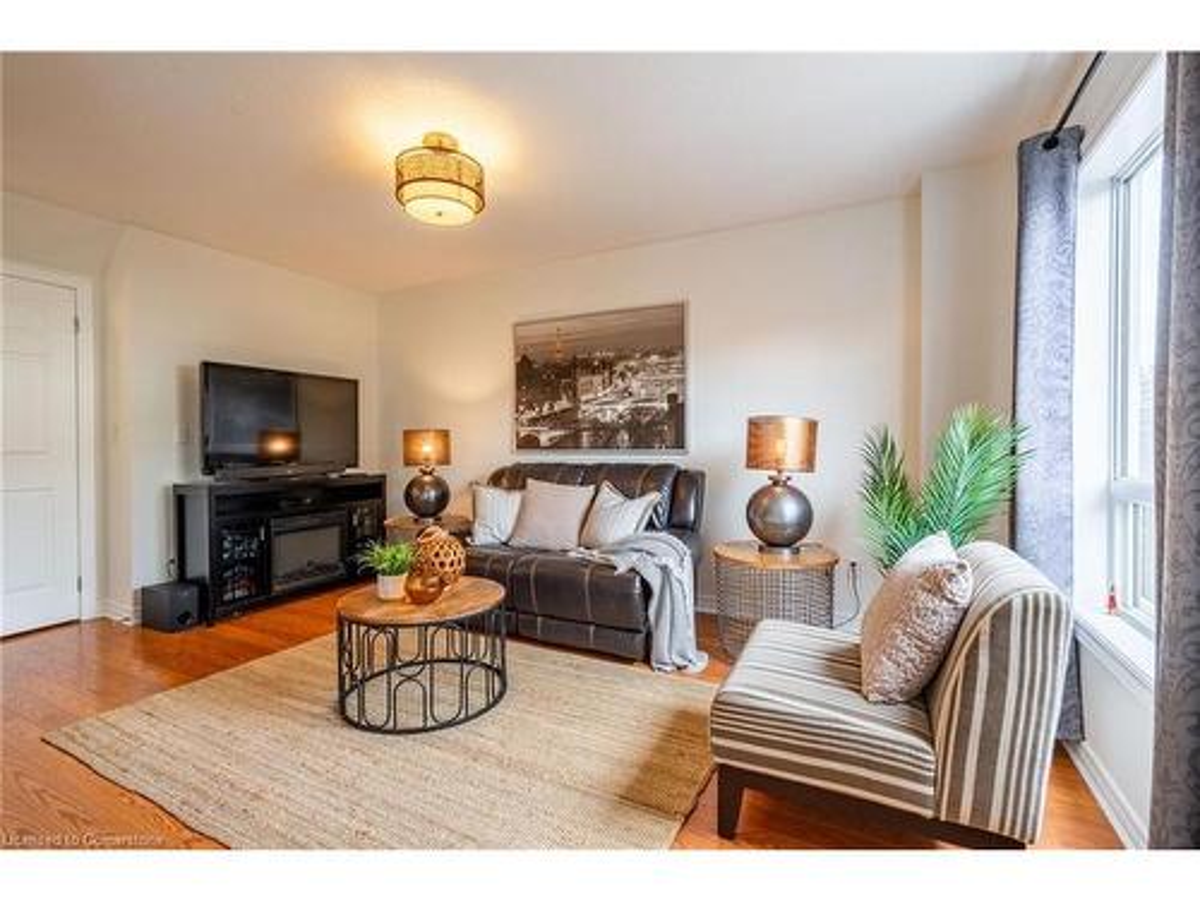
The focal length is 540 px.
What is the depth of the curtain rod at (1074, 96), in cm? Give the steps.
Edges: (1103, 50), (1047, 149)
Physical span ≈ 39.6 cm
Apparent span = √((1103 - 1047)² + (149 - 50)²) = 114 px
Distance from the camera = focal length × physical span / apparent span = 540 × 39.6 / 114 = 187.6 cm
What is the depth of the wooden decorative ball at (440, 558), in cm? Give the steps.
Edges: (445, 527), (445, 583)
Physical span ≈ 22.7 cm
Apparent span = 583 - 527 = 56 px
Distance from the camera = focal length × physical span / apparent span = 540 × 22.7 / 56 = 218.9 cm
